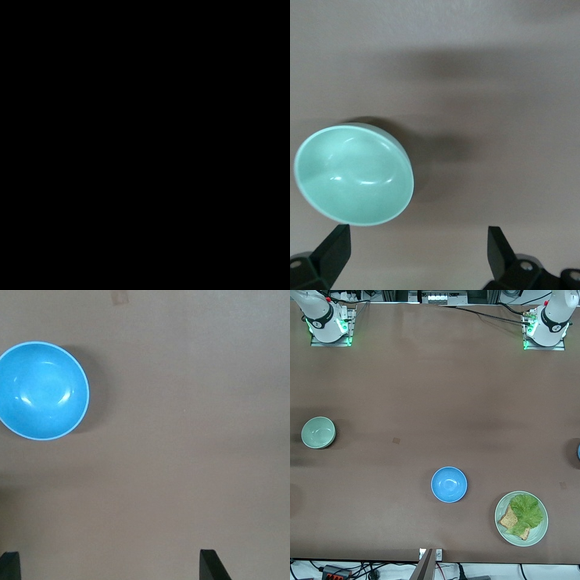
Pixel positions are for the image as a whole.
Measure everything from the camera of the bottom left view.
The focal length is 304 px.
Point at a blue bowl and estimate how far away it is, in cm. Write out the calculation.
Location: (38, 392)
Edges: (39, 342), (39, 440)
Size in pixels = 440 - 342 = 98 px
True size ≈ 13.4 cm
Depth = focal length × true size / size in pixels = 304 × 13.4 / 98 = 41.6 cm
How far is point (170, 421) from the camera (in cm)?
49.4
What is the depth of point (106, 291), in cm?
43.4
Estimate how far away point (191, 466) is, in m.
0.519
